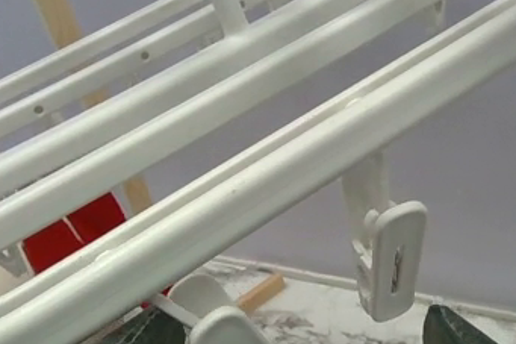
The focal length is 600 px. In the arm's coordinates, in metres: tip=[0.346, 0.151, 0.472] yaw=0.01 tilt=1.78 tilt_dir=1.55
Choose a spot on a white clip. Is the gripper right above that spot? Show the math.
White clip: pixel (386, 229)
Where the gripper would land: (299, 320)
Offset right in the image ≈ 0.025 m
Offset up in the image ≈ 0.013 m
Image right, in the arm's axes = (cos(yaw), sin(yaw)) = (cos(0.01), sin(0.01)) = (1.000, 0.010)
Image up, in the arm's axes = (-sin(yaw), cos(yaw)) = (-0.010, 1.000)
Move = offset right × image right + offset up × image up = 0.025 × (1.000, 0.010) + 0.013 × (-0.010, 1.000) = (0.025, 0.013) m
New position = tip + move = (0.346, 0.151) + (0.025, 0.013) = (0.371, 0.164) m
Distance to move = √(0.025² + 0.013²) = 0.028 m
Lined up (within 0.02 m)? 0.028 ≥ 0.02, so no
